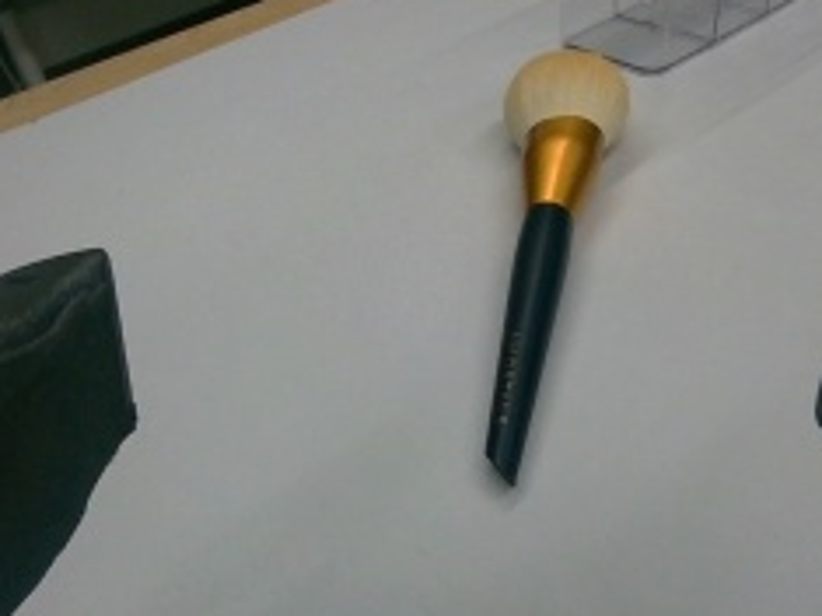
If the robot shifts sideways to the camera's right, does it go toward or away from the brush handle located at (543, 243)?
toward
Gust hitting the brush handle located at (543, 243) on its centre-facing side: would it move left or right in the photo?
right
